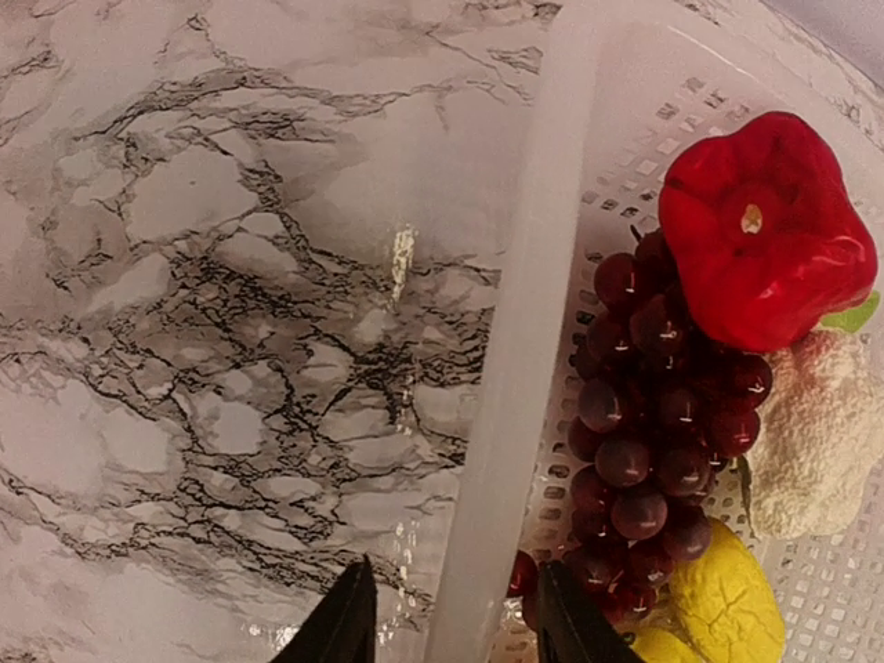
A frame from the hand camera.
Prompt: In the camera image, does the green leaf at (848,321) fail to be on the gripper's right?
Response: No.

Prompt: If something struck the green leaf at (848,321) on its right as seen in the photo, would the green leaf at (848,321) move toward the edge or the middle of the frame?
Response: The middle.

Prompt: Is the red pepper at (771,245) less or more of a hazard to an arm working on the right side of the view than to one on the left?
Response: More.

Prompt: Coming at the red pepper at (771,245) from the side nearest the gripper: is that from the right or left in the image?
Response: Left.

